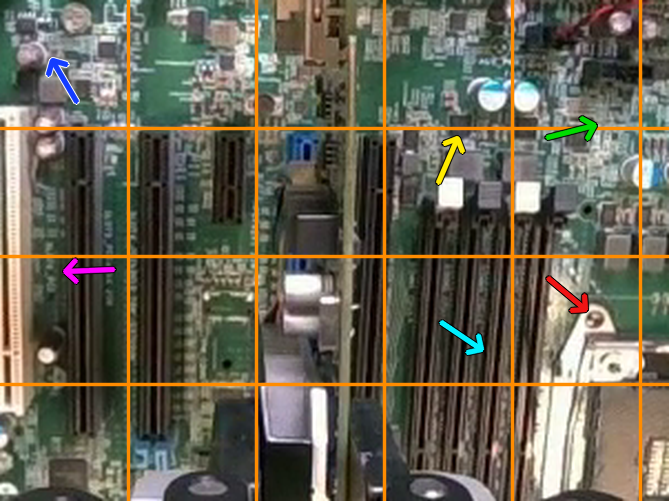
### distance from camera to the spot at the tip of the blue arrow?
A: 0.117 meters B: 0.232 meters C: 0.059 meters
B

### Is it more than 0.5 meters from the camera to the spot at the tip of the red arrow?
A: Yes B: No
B

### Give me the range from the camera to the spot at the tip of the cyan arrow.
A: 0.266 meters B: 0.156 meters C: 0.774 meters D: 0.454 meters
A

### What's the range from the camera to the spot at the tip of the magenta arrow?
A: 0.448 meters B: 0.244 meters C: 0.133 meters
B

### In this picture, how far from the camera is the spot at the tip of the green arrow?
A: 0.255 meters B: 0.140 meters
A

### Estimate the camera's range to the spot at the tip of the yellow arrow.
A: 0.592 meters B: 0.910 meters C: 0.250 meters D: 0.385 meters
C

